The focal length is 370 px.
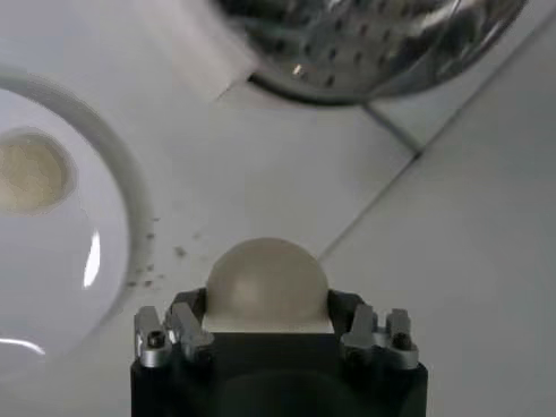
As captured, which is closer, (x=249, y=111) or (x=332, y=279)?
(x=249, y=111)

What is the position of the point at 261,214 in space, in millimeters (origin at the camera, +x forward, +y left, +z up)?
(486, 23, -8)

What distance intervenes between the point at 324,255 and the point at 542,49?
1.456 ft

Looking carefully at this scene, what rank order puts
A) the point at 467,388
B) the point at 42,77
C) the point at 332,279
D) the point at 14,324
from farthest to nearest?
1. the point at 467,388
2. the point at 332,279
3. the point at 14,324
4. the point at 42,77

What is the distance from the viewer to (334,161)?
0.506m

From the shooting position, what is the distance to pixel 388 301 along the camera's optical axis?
1.907 ft

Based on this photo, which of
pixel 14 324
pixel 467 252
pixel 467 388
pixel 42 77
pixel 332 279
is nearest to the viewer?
pixel 42 77

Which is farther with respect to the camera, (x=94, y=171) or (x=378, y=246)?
(x=378, y=246)

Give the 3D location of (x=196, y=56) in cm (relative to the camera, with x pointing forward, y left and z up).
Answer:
(23.6, 5.3, 9.8)

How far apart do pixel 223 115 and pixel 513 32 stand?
0.448 meters

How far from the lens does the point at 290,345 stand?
0.163 m

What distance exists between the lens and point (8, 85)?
0.362m

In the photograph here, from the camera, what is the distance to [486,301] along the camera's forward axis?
65.6 centimetres

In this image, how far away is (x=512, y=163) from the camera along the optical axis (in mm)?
608

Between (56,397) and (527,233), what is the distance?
2.470ft

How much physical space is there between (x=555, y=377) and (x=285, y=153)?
27.98 inches

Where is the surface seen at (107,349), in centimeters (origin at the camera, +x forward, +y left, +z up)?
(45.3, 21.8, -17.9)

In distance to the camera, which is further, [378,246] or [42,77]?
[378,246]

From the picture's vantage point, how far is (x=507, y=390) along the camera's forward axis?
719mm

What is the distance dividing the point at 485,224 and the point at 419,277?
0.139 meters

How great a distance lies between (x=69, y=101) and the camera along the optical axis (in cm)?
38.5

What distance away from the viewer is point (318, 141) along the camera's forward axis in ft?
1.616

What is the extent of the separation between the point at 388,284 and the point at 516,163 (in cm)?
28.1
